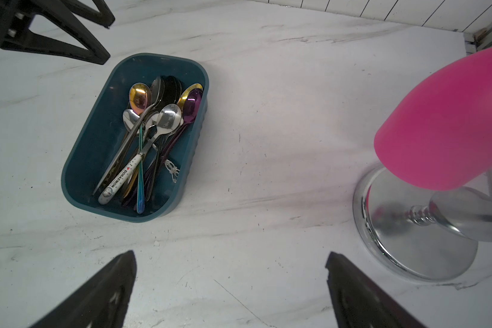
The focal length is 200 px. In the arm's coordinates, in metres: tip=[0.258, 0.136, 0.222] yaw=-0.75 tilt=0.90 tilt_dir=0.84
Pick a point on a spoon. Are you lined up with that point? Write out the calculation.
Spoon: at (139, 94)
Spot straight below the gripper: (234, 255)
Error right in the picture: about -0.162 m
Error up in the picture: about 0.228 m
Picture right, in the arm's axes = (cos(yaw), sin(yaw)) = (cos(-0.75), sin(-0.75)) = (0.732, -0.682)
Picture up, in the arm's axes = (-sin(yaw), cos(yaw)) = (0.682, 0.732)
Move = error right * picture right + error up * picture up = -0.162 * (0.732, -0.682) + 0.228 * (0.682, 0.732) = (0.037, 0.277) m
Target = tip + move = (0.258, 0.136) + (0.037, 0.277) = (0.295, 0.413) m
Distance to move = sqrt(0.037^2 + 0.277^2) = 0.279 m
Lined up (within 0.02 m)? 0.279 >= 0.02, so no
